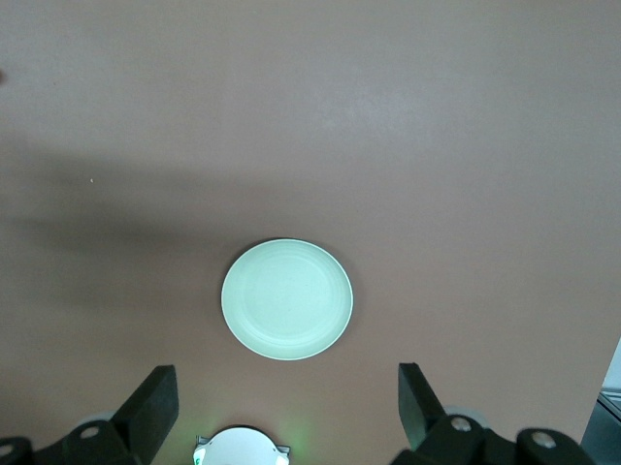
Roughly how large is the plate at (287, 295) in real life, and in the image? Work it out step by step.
Physical span ≈ 22.3 cm
Edges: (221, 299), (352, 299)
Span in pixels = 352 - 221 = 131 px
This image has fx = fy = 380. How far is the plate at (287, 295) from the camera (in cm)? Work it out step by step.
Distance = focal length × physical span / span in pixels = 380 × 22.3 / 131 = 64.7 cm
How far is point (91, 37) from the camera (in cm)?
55.6
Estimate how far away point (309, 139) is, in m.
0.60
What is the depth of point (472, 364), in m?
0.70
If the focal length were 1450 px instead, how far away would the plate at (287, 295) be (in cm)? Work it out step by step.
Distance = focal length × physical span / span in pixels = 1450 × 22.3 / 131 = 246.8 cm
